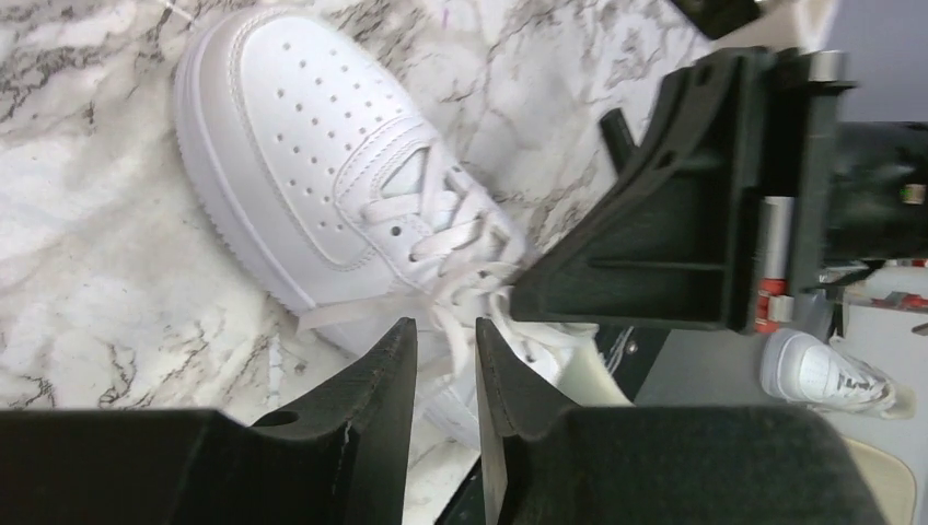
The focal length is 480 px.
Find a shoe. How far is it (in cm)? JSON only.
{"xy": [375, 240], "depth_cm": 19.2}
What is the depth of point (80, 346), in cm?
18.6
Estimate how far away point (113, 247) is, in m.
0.19
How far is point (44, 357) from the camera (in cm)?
17.9
